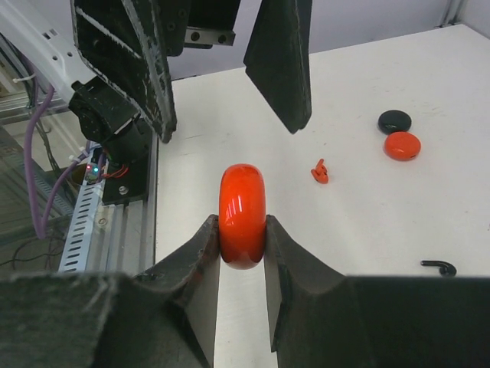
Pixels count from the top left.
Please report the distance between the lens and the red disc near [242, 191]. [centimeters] About 12.4 centimeters.
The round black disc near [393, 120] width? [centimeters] The round black disc near [393, 120]: about 4.7 centimeters.
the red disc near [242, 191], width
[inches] It measures about 0.7 inches.
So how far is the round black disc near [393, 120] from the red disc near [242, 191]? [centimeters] Looks like 42.5 centimeters.
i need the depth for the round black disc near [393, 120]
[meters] 0.463 meters, roughly.
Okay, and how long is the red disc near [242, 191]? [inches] Approximately 1.8 inches.
